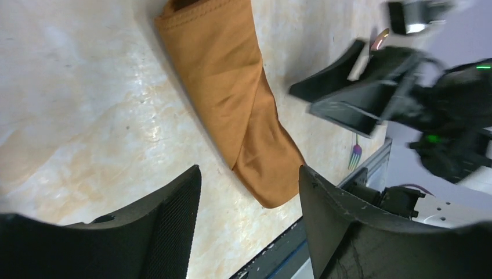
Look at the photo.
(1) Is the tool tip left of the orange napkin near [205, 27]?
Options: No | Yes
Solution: No
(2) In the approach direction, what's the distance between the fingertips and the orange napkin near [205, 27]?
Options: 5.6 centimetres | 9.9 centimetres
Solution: 9.9 centimetres
